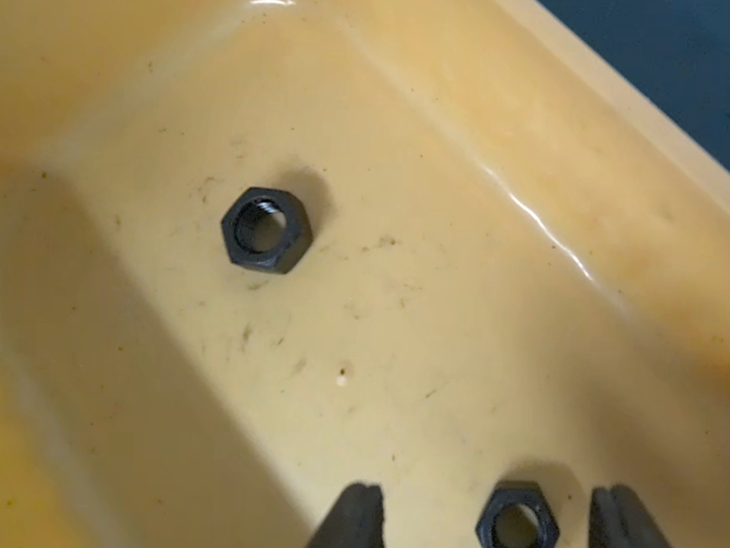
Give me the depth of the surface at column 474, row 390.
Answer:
Roughly 0.155 meters from the viewpoint.
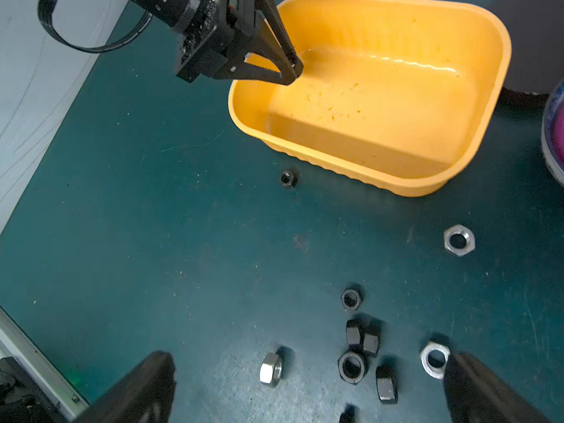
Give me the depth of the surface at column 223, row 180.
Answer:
Roughly 0.368 meters from the viewpoint.
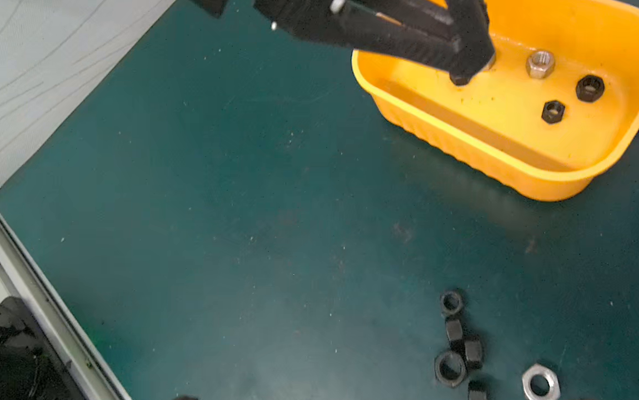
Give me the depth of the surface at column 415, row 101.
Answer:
Roughly 0.392 meters from the viewpoint.
